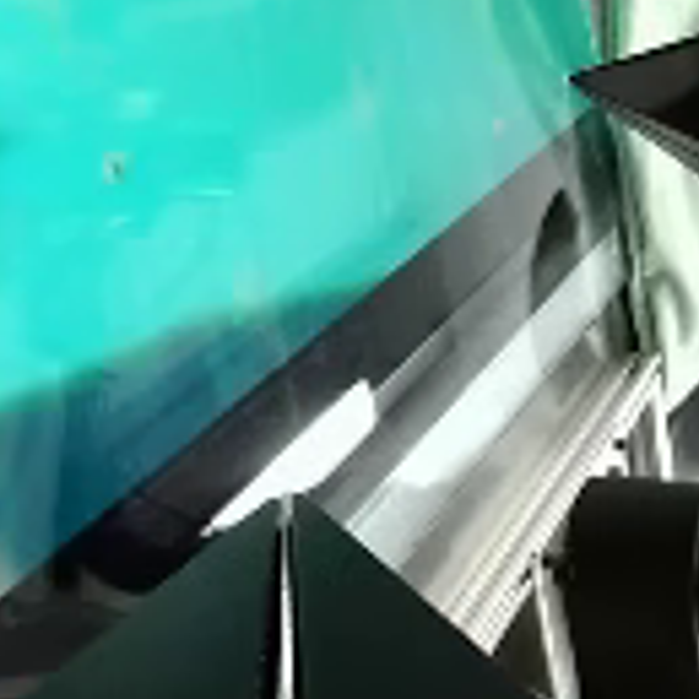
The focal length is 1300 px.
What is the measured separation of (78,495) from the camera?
0.389 meters

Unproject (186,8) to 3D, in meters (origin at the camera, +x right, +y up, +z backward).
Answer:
(-0.053, 0.112, -0.425)

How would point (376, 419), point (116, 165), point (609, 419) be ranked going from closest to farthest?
point (116, 165), point (376, 419), point (609, 419)

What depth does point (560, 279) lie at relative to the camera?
29.19 inches

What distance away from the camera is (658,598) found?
67.4 cm

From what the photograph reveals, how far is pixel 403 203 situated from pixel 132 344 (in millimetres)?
194

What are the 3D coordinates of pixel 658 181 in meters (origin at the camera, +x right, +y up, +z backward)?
(0.191, 0.104, -0.819)

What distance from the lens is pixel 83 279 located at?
0.387m

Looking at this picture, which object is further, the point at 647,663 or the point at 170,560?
the point at 647,663

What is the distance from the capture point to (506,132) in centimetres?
66.5

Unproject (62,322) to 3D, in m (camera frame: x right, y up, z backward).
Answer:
(-0.084, 0.008, -0.379)

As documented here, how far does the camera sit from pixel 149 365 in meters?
0.416

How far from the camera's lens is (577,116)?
29.65 inches

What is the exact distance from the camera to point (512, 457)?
0.682 meters

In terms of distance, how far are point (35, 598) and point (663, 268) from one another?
1.878 ft

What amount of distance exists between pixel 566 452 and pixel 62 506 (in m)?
0.417

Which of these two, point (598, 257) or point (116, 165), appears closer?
point (116, 165)

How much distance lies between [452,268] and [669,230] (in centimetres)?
27.6

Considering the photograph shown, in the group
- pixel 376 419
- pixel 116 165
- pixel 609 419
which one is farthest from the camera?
pixel 609 419

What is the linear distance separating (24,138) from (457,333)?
0.303 meters

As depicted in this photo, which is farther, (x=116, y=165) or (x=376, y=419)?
(x=376, y=419)

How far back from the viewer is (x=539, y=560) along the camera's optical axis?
673mm

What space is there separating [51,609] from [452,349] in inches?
11.24
